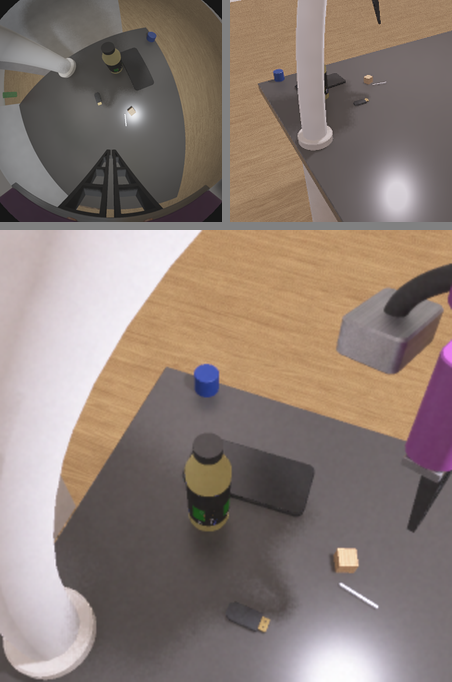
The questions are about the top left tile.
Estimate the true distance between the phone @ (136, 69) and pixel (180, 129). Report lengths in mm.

301

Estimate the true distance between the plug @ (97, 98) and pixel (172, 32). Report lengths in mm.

1564

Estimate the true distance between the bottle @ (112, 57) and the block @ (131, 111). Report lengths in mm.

182

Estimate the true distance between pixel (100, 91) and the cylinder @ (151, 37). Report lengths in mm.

295

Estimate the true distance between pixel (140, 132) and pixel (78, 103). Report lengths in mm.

269

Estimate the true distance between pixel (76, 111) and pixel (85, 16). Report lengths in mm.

641

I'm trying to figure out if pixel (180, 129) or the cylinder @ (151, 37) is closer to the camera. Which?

cylinder @ (151, 37)

